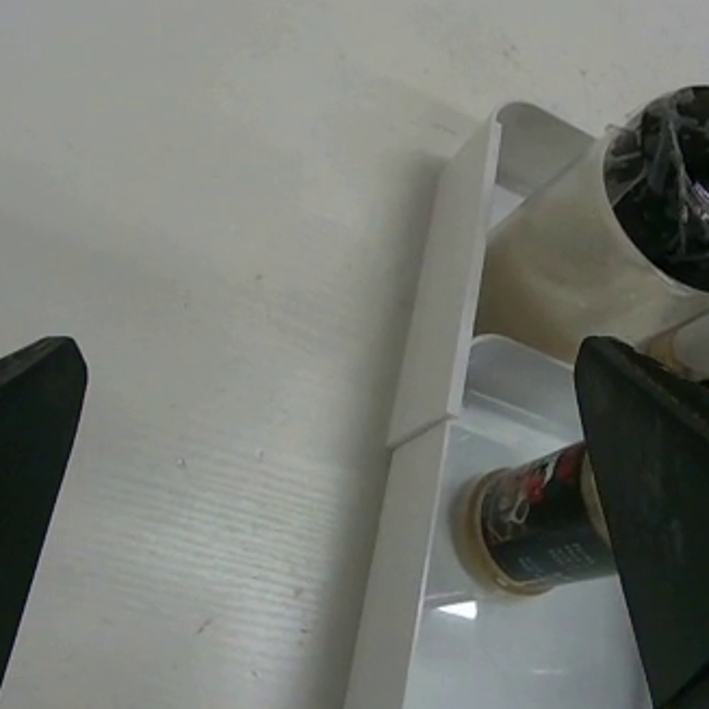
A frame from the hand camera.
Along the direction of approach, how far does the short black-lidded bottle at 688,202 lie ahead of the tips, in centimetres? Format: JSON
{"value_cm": 7.1}
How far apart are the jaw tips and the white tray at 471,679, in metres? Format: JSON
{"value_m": 0.154}
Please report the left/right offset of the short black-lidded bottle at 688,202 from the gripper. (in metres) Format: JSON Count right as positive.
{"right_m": 0.093}
